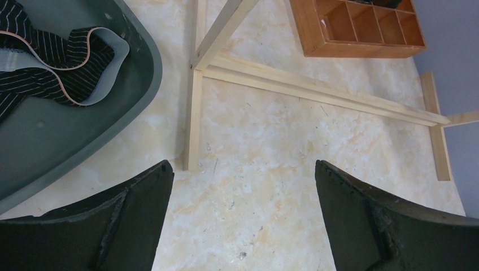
One statement says the grey tray at pixel <53, 134> is right of the image centre; another says it is left. Which should be accepted, the second or the first?
the second
If the hand sits mid-frame, which side of it, left or right, has less room to spare because of the grey tray at pixel <53, 134>?
left
